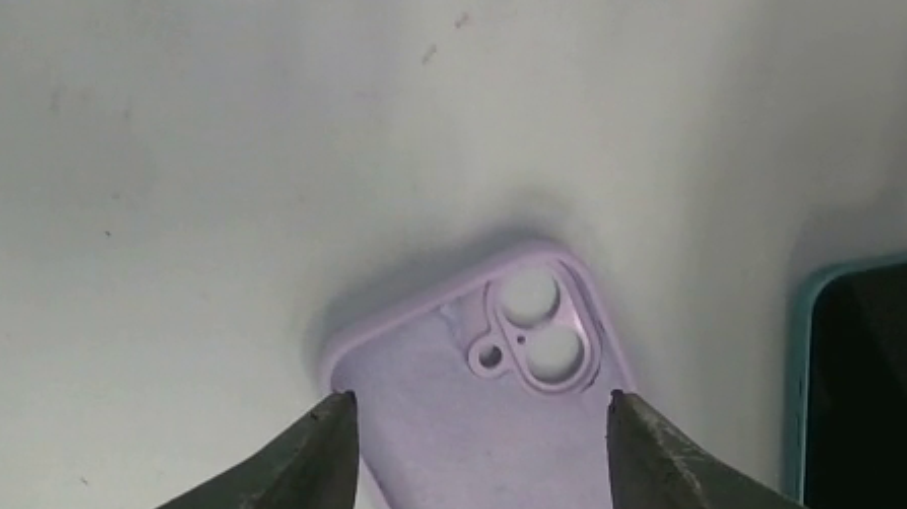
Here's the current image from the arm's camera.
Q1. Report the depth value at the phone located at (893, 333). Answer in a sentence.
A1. I'd say 0.233 m.

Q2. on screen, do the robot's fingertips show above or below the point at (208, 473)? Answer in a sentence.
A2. In the photo, the robot's fingertips are above the point at (208, 473).

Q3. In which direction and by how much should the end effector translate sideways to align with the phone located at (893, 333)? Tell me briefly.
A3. Should be 0.122 m to the right.

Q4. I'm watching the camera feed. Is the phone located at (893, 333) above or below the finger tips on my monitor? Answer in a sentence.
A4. The phone located at (893, 333) appears above the finger tips in the picture.

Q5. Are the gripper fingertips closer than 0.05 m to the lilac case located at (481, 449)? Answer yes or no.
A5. No.

